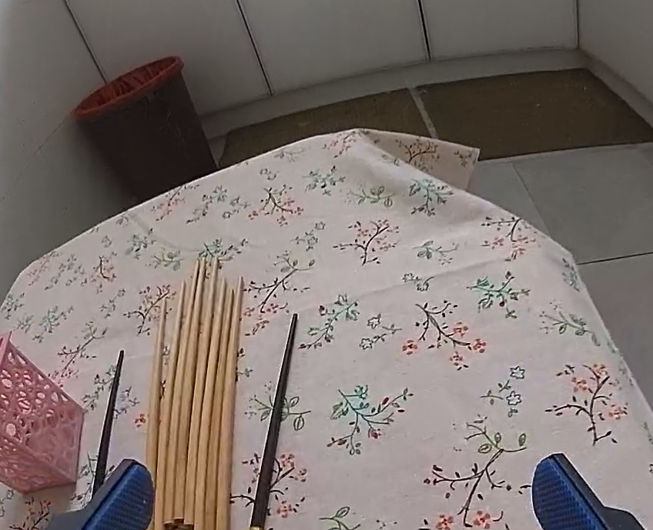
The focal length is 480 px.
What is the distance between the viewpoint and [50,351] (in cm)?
40.9

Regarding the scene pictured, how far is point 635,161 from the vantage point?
784 millimetres

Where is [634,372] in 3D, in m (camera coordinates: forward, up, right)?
(0.498, -0.123, 0.390)

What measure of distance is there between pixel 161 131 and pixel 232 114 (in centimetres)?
30.6

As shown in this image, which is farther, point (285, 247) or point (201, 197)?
point (201, 197)

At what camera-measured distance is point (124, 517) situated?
8.8 cm

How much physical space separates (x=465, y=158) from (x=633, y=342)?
0.327m

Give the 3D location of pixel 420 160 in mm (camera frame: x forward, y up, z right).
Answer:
(536, 123, 107)

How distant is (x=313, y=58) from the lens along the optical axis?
1097 millimetres

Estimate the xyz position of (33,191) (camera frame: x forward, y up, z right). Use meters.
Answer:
(0.795, 0.164, -0.567)

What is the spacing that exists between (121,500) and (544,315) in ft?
0.917

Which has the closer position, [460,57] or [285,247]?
[285,247]

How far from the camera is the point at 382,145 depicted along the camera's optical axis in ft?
1.724

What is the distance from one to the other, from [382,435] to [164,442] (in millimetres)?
149

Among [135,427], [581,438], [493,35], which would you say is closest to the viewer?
[581,438]

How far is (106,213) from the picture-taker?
3.387ft

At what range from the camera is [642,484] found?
0.194 m

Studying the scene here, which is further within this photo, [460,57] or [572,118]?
[460,57]

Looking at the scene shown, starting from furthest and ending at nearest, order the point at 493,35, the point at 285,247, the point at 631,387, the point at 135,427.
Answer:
the point at 493,35 → the point at 285,247 → the point at 135,427 → the point at 631,387

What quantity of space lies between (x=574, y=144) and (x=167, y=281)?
0.822 m

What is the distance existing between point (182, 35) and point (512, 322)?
1061 millimetres

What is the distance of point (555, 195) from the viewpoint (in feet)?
2.511

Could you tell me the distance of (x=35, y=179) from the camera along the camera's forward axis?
80.4 centimetres
